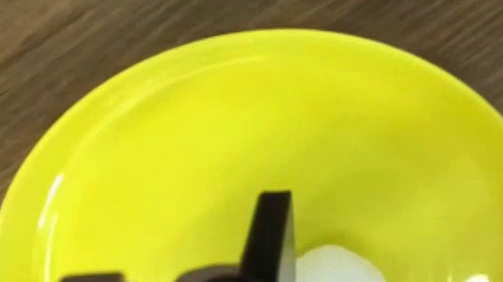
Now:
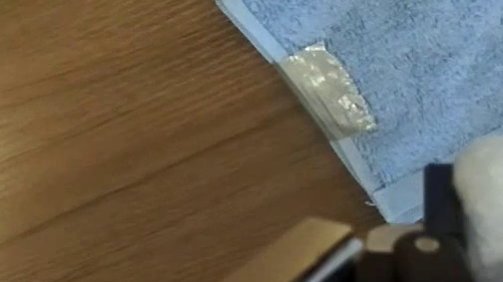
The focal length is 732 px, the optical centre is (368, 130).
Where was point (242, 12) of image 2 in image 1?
out of view
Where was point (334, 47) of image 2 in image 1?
out of view
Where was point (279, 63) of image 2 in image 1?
out of view
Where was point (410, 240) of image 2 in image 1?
on the gripper
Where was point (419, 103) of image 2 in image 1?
out of view
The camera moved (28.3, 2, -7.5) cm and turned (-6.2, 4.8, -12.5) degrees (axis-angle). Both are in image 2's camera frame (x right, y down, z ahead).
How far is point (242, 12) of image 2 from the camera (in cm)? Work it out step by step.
Match in image 1: out of view, so can't triangulate
Depth by eye ≈ 30.9 cm
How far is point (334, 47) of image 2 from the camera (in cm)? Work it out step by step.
Match in image 1: out of view, so can't triangulate
Depth by eye ≈ 32.6 cm
